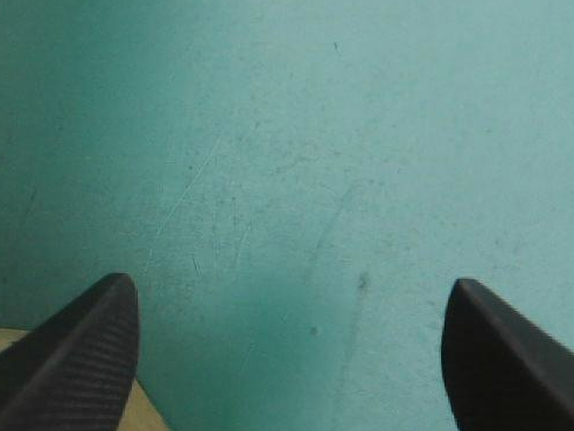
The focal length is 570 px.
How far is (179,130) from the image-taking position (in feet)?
1.123

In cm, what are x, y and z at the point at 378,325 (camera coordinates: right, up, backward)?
(5.1, -6.1, -32.9)

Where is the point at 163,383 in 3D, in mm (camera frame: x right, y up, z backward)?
(-66, -90, -322)

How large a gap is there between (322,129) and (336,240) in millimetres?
68

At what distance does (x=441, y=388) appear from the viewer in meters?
0.325

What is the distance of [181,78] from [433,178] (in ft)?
0.538

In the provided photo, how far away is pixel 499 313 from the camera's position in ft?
0.340

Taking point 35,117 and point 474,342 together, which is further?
point 35,117

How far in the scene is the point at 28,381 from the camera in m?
0.081

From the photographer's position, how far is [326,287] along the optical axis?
33.1cm

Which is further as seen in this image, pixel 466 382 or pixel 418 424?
pixel 418 424

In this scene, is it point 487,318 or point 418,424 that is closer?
point 487,318

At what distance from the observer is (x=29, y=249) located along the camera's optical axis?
0.330m

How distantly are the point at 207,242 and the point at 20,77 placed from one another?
151 mm

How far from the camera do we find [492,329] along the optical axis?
0.099 metres

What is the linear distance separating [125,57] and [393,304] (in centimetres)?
21.7

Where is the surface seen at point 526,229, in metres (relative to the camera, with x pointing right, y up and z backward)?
(0.140, -0.008, -0.340)

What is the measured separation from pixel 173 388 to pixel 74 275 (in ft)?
0.274

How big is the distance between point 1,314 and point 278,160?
175 mm

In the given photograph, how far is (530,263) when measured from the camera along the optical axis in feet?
1.105

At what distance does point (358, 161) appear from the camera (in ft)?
1.127
